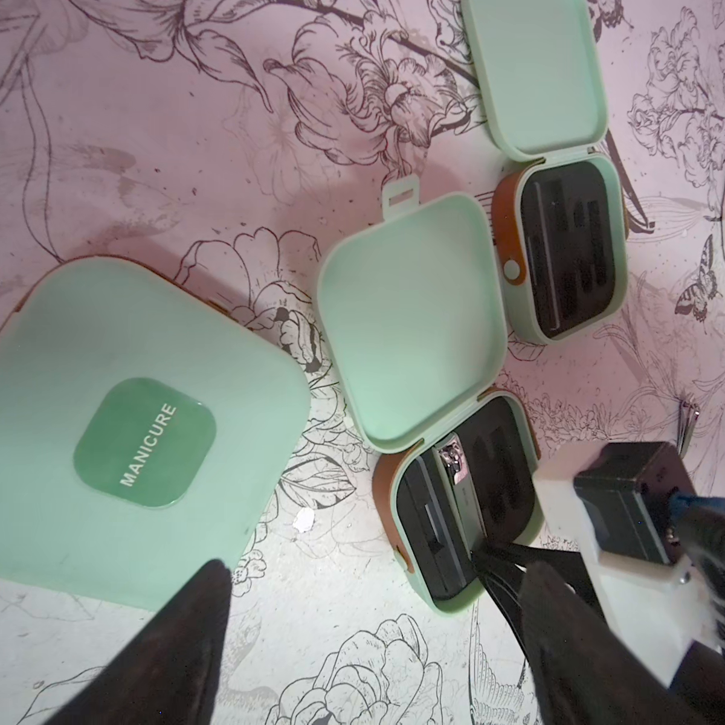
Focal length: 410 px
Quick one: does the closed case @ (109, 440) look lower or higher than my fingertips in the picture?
In the picture, the closed case @ (109, 440) appears higher than the fingertips.
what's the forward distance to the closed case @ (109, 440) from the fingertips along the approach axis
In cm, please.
Looks like 5.2 centimeters.
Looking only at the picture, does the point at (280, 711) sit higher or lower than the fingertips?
In the picture, the point at (280, 711) appears lower than the fingertips.
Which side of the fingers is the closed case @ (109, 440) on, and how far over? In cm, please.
Around 9.4 centimeters to the left.
